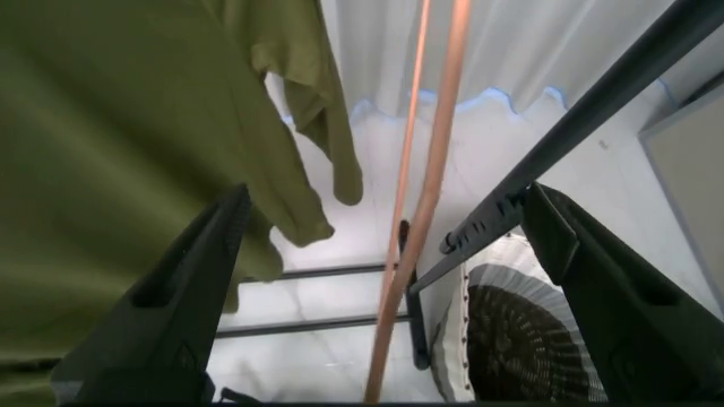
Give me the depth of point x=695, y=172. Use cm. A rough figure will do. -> 107 cm
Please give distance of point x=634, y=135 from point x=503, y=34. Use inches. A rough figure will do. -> 26 in
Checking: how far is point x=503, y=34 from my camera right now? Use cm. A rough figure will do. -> 92 cm
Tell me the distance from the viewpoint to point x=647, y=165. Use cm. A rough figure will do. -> 117 cm
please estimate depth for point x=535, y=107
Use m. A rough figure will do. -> 1.21 m
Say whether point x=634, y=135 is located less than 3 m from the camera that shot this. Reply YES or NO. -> YES
